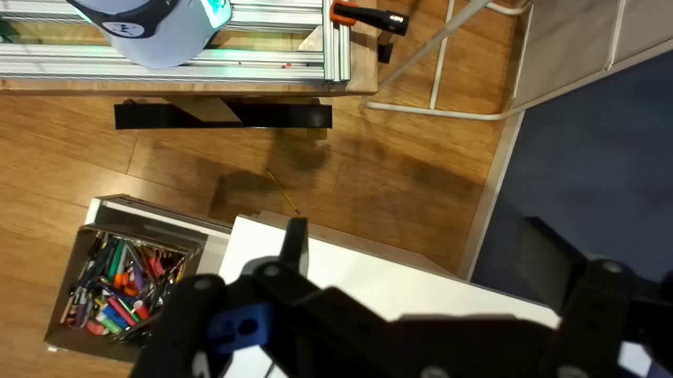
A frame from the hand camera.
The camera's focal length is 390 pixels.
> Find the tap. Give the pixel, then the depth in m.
I can't tell, because I don't see any tap.
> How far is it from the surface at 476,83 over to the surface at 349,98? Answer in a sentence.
It comes to 0.46 m.
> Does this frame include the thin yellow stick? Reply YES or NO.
YES
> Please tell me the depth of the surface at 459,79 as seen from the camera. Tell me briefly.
Approximately 1.35 m.
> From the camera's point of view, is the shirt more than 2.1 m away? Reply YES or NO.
I can't spot any shirt.
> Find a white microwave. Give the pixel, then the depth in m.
I can't spot any white microwave.
